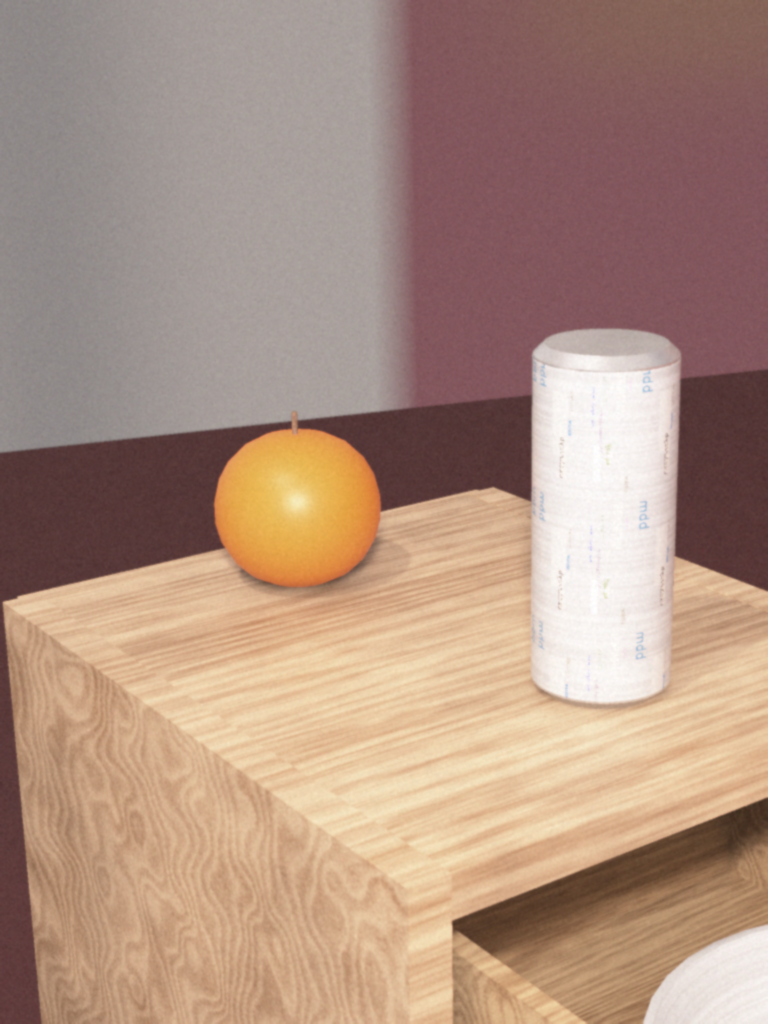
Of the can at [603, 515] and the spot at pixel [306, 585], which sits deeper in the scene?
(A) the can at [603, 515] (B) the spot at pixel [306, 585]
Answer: B
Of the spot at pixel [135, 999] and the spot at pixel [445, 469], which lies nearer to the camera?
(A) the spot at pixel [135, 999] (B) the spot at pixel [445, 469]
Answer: A
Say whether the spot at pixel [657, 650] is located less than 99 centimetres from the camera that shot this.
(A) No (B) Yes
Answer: B
